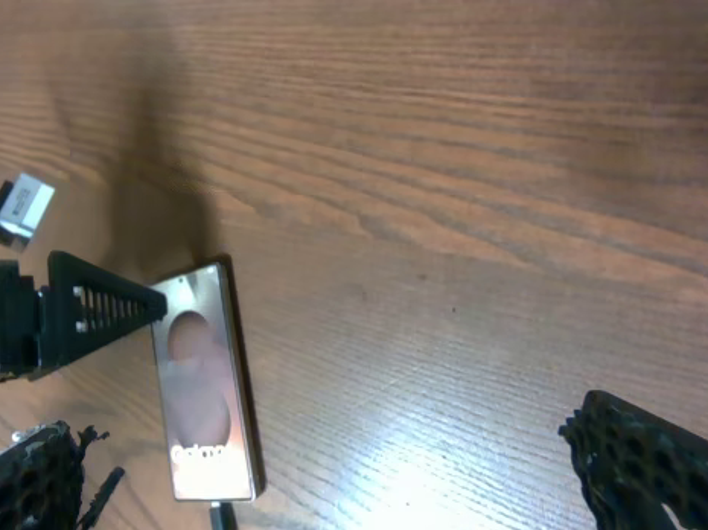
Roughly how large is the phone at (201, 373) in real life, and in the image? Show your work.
Real size ≈ 16.0 cm
Opposite edges: (186, 273), (221, 500)
Size in pixels = √((221 − 186)² + (500 − 273)²) = 230 px
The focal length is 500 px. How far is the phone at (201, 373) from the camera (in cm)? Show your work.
Depth = focal length × real size ÷ size in pixels = 500 × 16.0 ÷ 230 = 34.8 cm
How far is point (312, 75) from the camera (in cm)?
33.4
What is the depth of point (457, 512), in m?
0.267
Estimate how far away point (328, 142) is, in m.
0.324
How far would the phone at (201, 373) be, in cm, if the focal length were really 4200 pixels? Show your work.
Depth = focal length × real size ÷ size in pixels = 4200 × 16.0 ÷ 230 = 292.2 cm
